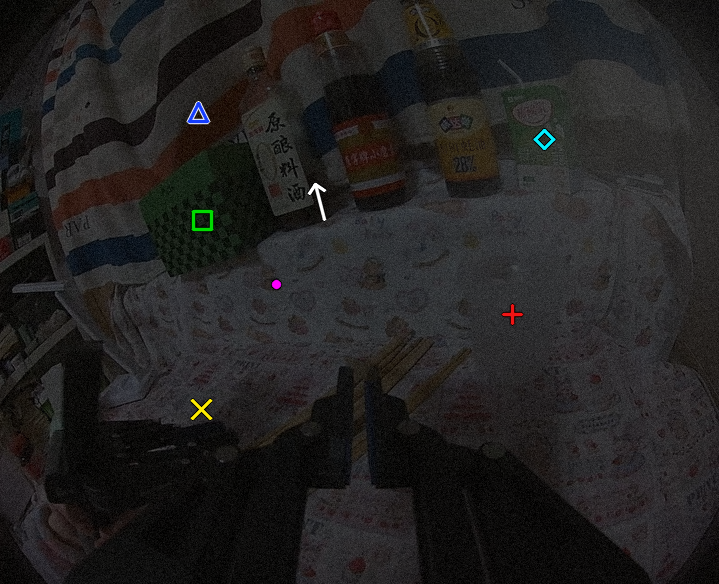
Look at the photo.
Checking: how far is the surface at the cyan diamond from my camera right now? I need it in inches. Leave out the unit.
7.0
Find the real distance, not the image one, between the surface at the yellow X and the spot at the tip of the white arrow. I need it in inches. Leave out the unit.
12.0
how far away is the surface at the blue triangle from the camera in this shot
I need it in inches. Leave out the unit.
11.1
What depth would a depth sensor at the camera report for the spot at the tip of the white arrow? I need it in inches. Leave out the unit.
11.6
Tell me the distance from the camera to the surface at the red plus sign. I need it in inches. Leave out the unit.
6.7
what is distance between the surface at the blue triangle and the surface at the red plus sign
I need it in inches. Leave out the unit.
18.3
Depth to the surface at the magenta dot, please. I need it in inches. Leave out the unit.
13.0
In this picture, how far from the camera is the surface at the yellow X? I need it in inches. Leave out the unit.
11.2
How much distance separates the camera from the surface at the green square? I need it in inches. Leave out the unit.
10.9
